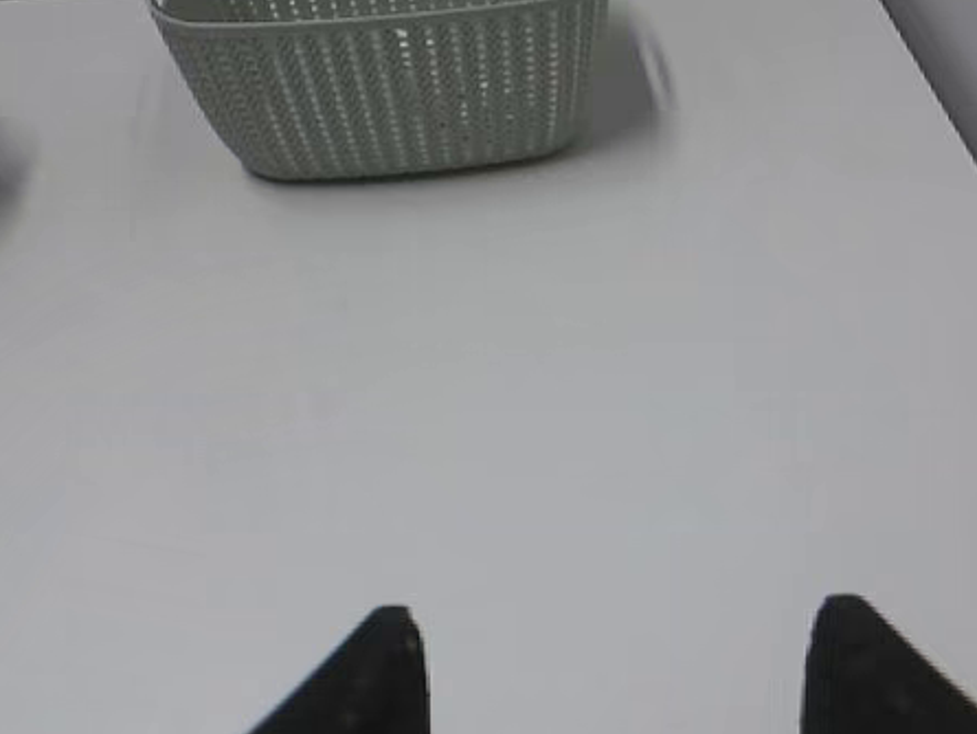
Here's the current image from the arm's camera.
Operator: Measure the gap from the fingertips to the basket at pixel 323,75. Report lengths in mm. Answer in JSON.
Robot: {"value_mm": 426}
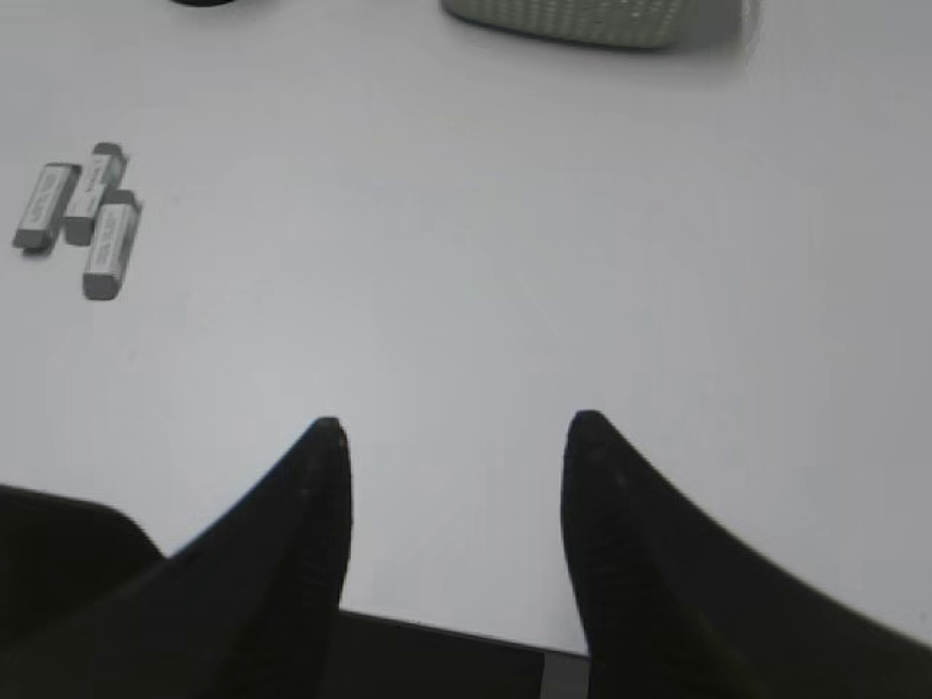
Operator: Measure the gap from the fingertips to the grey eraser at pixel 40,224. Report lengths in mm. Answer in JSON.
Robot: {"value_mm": 353}
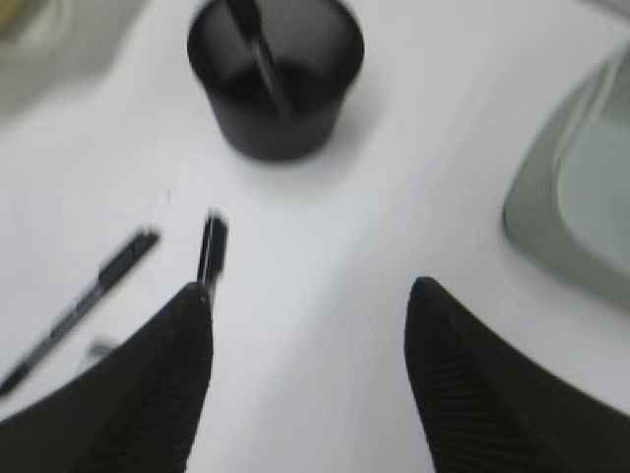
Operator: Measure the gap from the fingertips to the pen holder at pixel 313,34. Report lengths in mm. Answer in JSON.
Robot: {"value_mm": 229}
